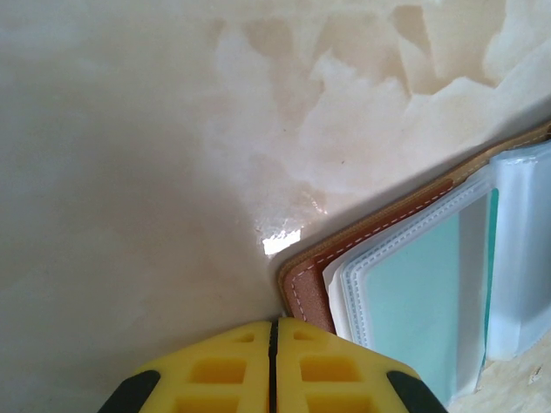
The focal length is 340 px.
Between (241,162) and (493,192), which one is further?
(493,192)

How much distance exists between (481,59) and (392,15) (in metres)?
0.04

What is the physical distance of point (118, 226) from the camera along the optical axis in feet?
0.21

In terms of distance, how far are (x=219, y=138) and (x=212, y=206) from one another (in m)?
0.01

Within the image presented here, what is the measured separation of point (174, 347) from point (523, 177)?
107 mm

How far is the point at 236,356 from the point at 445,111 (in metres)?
0.08

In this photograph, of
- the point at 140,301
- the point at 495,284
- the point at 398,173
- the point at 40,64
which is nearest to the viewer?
the point at 40,64

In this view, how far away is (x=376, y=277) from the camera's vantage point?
0.09m

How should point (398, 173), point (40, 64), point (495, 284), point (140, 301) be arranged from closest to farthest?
point (40, 64)
point (140, 301)
point (398, 173)
point (495, 284)

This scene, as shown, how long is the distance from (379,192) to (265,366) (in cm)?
5.4

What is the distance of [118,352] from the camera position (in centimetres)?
7.3

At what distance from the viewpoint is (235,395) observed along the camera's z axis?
5.7cm

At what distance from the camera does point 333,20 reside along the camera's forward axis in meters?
0.07

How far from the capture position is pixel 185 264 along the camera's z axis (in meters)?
0.07

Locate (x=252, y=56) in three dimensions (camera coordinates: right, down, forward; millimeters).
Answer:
(-4, -29, 66)

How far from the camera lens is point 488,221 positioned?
0.11 m

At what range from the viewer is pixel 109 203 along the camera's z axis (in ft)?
0.20

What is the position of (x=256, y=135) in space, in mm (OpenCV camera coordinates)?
(-4, -15, 72)

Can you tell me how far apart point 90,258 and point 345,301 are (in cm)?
5.9

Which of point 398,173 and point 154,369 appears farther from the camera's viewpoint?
point 398,173

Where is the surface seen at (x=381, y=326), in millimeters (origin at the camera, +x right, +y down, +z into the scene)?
(29, 33, 94)

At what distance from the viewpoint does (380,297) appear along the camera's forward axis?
0.09m
